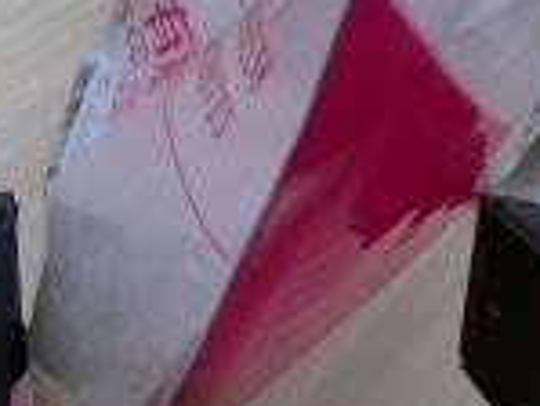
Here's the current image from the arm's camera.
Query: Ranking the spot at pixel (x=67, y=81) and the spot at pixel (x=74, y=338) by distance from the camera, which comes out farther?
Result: spot at pixel (x=67, y=81)
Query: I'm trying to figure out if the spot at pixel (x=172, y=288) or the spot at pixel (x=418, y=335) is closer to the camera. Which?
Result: spot at pixel (x=172, y=288)
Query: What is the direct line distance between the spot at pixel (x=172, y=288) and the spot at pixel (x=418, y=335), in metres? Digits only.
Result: 0.106
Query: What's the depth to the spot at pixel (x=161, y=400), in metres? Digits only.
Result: 0.080
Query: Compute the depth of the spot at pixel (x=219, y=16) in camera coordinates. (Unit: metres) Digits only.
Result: 0.091
